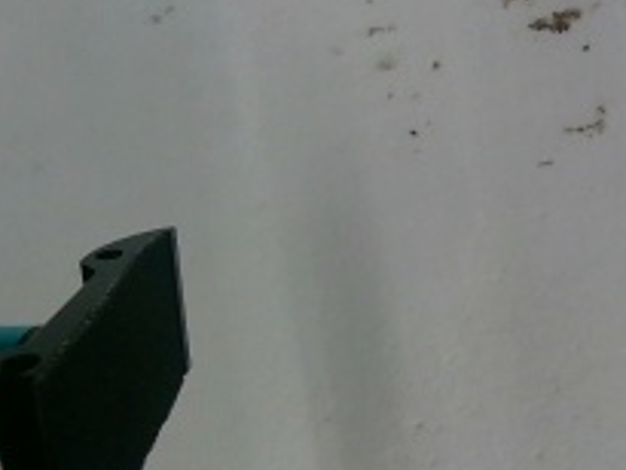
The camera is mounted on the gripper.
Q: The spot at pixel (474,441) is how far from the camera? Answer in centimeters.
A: 19.8 centimeters
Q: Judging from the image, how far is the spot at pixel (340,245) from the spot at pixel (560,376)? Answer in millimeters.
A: 78 millimeters
